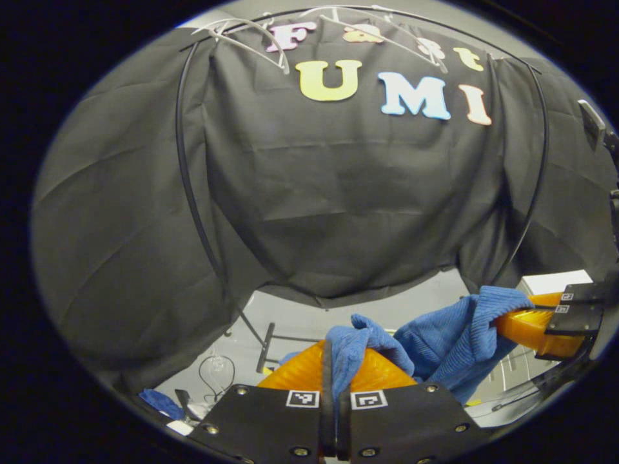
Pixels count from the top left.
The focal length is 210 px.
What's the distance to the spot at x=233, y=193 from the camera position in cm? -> About 98.0 centimeters.
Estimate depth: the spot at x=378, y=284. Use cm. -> The depth is 116.6 centimeters.
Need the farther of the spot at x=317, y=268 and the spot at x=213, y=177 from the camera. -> the spot at x=317, y=268
